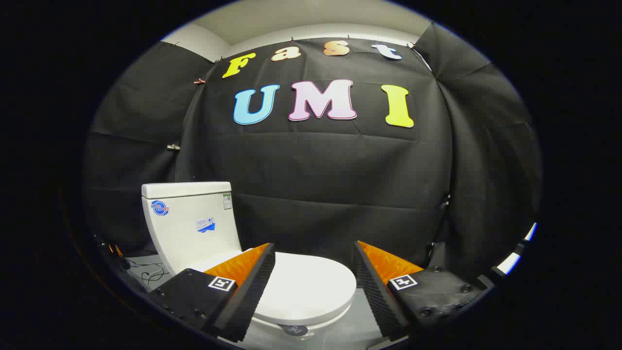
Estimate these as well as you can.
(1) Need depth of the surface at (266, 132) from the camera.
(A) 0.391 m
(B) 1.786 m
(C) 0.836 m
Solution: C
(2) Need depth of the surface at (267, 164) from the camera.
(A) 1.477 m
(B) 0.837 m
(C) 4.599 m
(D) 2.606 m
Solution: B
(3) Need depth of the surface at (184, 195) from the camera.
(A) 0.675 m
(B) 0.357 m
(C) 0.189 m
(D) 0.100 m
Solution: B
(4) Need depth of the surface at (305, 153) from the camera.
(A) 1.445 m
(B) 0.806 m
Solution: B
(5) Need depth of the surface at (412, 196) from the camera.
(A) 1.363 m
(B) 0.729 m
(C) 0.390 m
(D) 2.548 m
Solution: B
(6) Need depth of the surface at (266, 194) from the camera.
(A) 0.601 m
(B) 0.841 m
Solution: B
